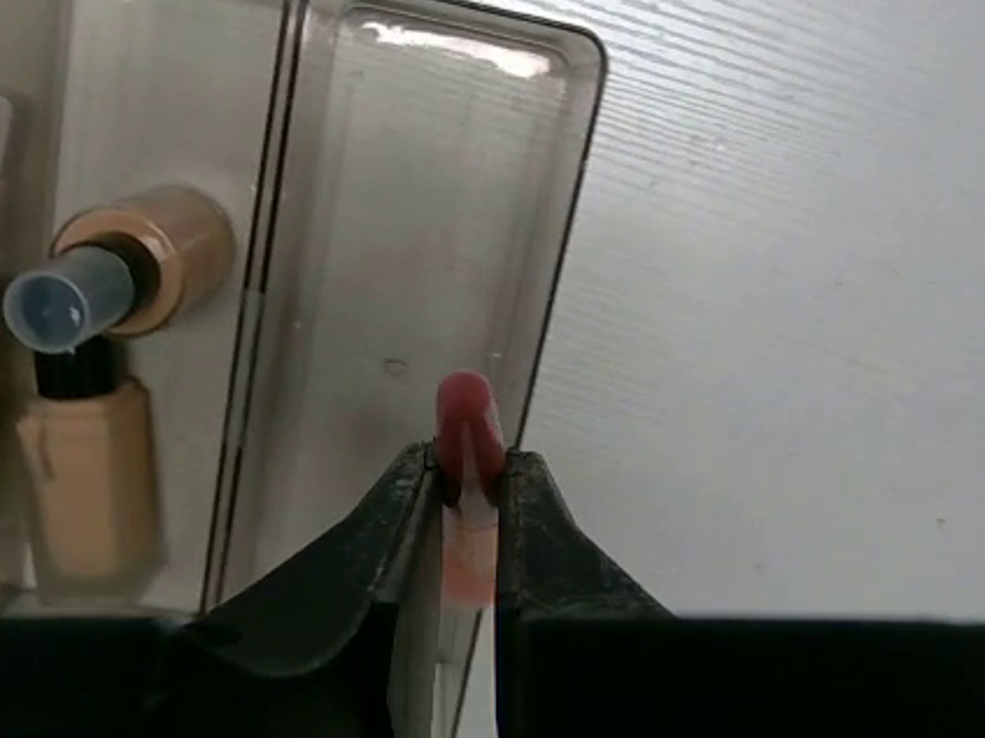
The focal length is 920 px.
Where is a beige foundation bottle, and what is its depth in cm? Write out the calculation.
Pixel: (89, 431)
Opposite edges: (32, 476), (152, 467)
Apparent span = sqrt((152 - 32)^2 + (476 - 467)^2) = 120 px
True span ≈ 3.6 cm
Distance = focal length * true span / apparent span = 920 * 3.6 / 120 = 27.6 cm
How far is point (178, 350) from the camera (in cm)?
30.5
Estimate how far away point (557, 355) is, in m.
0.313
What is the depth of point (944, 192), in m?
0.305
